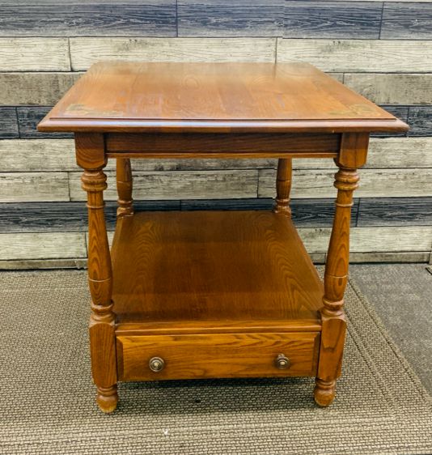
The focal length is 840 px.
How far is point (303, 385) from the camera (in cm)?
161.2
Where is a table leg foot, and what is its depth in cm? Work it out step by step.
Pixel: (107, 398)
Edges: (106, 413), (108, 387)
Size in the image = √((108 − 106)² + (413 − 387)²) = 26 px
True size ≈ 4.7 cm
Depth = focal length × true size / size in the image = 840 × 4.7 / 26 = 151.8 cm
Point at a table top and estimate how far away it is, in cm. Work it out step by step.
Pixel: (213, 100)
Edges: (61, 100), (407, 126)
Size in the image = √((407 − 61)² + (126 − 100)²) = 347 px
True size ≈ 57.9 cm
Depth = focal length × true size / size in the image = 840 × 57.9 / 347 = 140.2 cm
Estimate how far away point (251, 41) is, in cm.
181.3
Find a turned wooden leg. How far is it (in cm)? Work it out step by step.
Pixel: (338, 270)
Edges: (324, 406), (353, 133)
Size in the image = √((353 − 324)² + (406 − 133)²) = 275 px
True size ≈ 47.2 cm
Depth = focal length × true size / size in the image = 840 × 47.2 / 275 = 144.2 cm
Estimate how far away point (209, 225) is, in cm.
180.5
